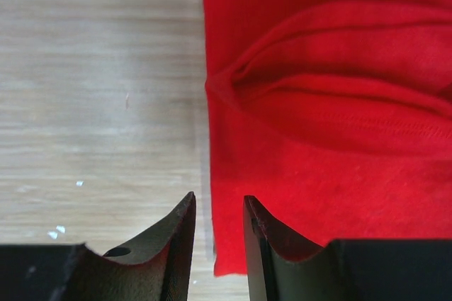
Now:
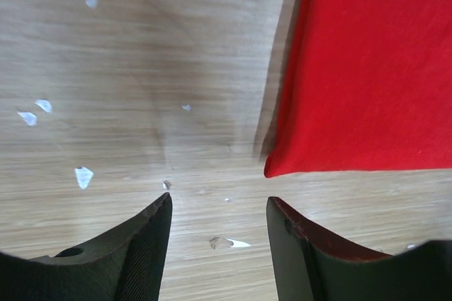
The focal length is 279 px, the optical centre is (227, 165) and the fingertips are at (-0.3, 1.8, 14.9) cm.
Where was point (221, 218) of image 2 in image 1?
[195, 294]
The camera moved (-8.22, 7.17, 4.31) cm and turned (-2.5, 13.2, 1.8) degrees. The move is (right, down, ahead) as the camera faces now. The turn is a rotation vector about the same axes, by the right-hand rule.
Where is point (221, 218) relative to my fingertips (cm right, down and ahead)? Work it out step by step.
Match in image 1: (195, 294)
Lens distortion: small
Corrected for the turn = (195, 294) rotated by (2.5, -13.2, -1.8) degrees = (132, 288)
Disparity in x = 132 - 221 = -89 px
Pixels from centre = 132 - 227 = -95 px
Depth = (focal length * move right - pixels from centre * move ahead) / disparity = (279 * (-8.22) - (-95) * 4.31) / (-89) = (-2293.38 - (-409.45)) / (-89) = -1883.93 / (-89) = 21.2 cm
Right of the camera = (x - centre x) * depth / focal length = (221 - 227) * 21.2 / 279 = -0.5 cm
Down from the camera = (y - centre y) * depth / focal length = (218 - 165) * 21.2 / 279 = 4.0 cm
Offset = (right, down, depth) - fingertips = (-0.5, 4.0, 21.2) - (-0.3, 1.8, 14.9) = (-0.2, 2.2, 6.3) cm
Would the fingertips close on that exact spot? no
